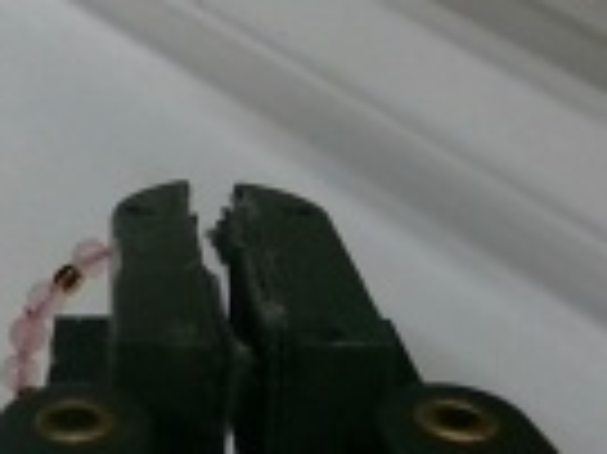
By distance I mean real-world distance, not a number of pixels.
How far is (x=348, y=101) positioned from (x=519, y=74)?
0.031 meters

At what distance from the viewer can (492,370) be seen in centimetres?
15.4

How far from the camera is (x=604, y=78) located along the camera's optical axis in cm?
18.2

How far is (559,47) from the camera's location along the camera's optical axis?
0.605 feet

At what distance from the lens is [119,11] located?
0.178m

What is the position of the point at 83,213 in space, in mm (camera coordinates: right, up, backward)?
(-37, 2, -158)

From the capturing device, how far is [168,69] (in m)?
0.173

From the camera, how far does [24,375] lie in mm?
143

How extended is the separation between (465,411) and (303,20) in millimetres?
119

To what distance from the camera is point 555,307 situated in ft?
0.526

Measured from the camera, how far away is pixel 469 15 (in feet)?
0.609

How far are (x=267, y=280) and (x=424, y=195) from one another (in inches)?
3.46

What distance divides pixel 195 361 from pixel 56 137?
9.9 centimetres

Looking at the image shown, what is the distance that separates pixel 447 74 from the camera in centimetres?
17.9

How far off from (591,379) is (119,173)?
3.15 inches

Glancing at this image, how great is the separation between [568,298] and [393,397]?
0.092m

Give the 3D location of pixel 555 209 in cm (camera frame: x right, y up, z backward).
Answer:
(4.0, 0.3, -16.9)

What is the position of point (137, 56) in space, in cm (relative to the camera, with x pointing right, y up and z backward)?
(-3.0, 3.1, -17.4)
